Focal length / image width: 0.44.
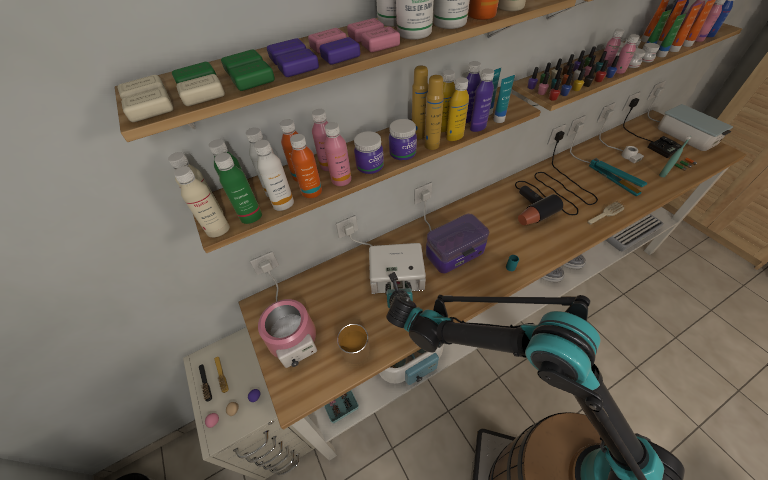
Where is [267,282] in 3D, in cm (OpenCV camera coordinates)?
(-44.6, 16.3, 134.8)

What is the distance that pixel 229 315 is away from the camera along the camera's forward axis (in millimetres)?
1365

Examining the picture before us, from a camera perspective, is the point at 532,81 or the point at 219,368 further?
the point at 219,368

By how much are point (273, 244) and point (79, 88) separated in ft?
2.163

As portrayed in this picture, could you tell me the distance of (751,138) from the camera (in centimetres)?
198.2

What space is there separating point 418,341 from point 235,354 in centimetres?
80.1

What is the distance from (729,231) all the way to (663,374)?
1.136 metres

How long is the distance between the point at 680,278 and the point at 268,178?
2575mm

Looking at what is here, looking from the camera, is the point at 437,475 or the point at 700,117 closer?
the point at 437,475

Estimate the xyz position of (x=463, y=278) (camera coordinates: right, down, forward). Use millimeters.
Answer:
(304, 147, 1348)

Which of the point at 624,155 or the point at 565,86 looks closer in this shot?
the point at 565,86

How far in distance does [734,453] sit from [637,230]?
1117 mm

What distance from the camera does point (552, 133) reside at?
164.4cm

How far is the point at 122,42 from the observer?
2.230 ft

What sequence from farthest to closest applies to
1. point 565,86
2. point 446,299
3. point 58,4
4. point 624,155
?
point 624,155, point 565,86, point 446,299, point 58,4

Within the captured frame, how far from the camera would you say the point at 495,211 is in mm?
1564

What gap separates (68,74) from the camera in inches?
26.43

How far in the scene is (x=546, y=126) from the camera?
159.6 centimetres

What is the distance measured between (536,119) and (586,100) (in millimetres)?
313

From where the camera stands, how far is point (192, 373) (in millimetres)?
1346

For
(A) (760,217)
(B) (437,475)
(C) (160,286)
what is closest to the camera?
(C) (160,286)

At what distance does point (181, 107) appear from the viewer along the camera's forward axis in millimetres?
648

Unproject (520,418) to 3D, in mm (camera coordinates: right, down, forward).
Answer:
(679, 888, 1751)
